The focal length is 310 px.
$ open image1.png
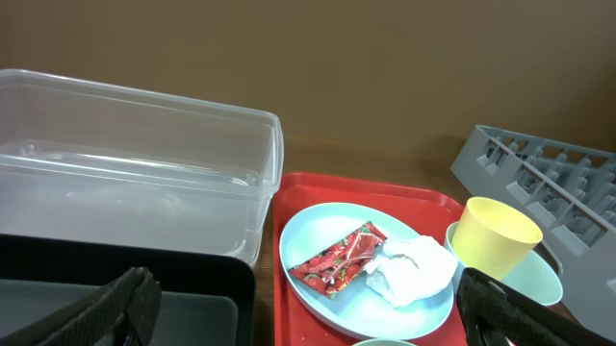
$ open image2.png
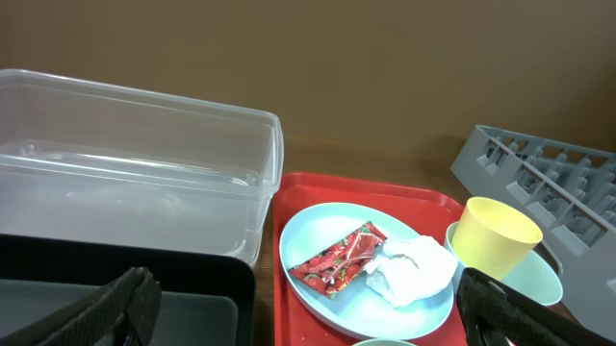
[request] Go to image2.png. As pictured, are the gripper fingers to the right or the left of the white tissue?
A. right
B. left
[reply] B
